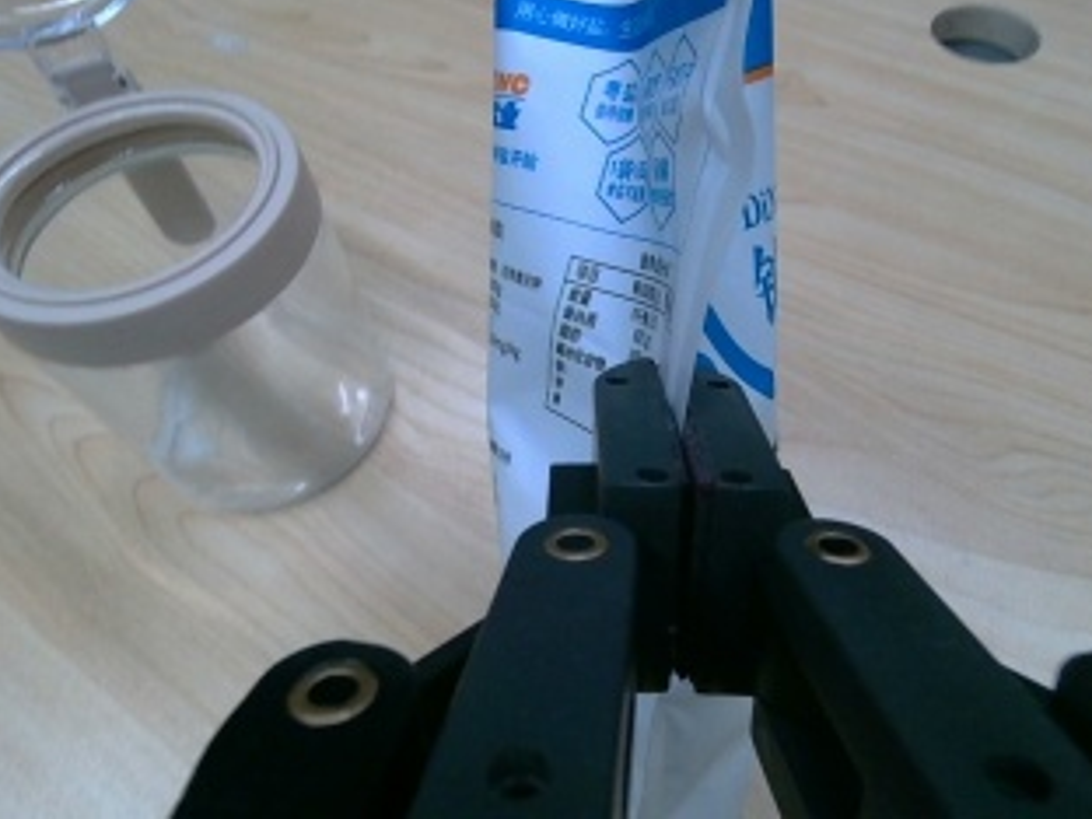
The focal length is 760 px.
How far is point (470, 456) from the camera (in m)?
0.239
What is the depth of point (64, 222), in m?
0.306
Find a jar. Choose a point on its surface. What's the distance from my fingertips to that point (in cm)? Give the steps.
Where the fingertips would meet: at (657, 443), depth ≈ 11.2 cm
Jar: at (120, 215), depth ≈ 30.7 cm
Ahead = object depth − fingertip depth = 30.7 − 11.2 = 19.5 cm
Right of the fingertips ≈ -20.2 cm
Down from the fingertips ≈ -8.1 cm
Straight-line distance = √(ahead² + right² + down²) = √(19.5² + (-20.2)² + (-8.1)²) = 29.2 cm
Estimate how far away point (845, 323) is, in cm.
26.3
